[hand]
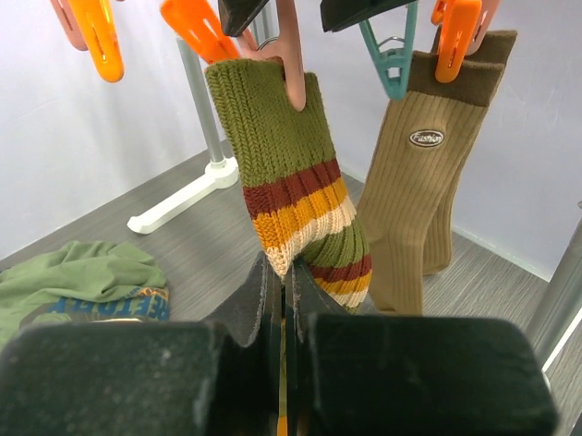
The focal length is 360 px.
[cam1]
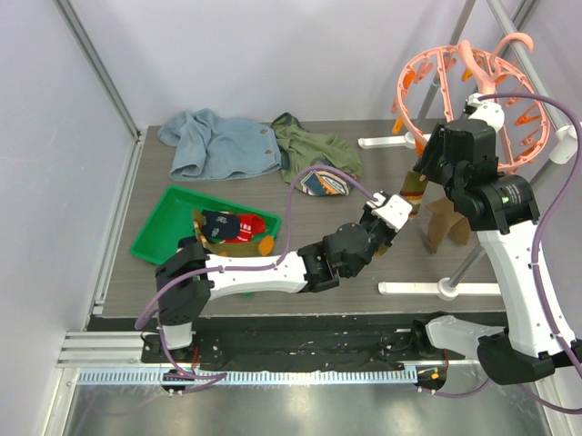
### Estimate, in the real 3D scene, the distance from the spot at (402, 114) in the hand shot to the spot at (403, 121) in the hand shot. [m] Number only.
0.005

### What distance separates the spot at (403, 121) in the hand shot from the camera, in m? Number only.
0.260

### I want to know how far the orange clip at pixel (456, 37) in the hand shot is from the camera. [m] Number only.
0.205

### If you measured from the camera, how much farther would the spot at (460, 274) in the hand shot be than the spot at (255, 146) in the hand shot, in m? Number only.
0.353

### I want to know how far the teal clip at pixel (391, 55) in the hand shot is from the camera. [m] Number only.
0.219

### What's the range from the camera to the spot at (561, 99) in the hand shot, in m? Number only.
0.389

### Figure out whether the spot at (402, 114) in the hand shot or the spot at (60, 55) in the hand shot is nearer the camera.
spot at (402, 114) in the hand shot

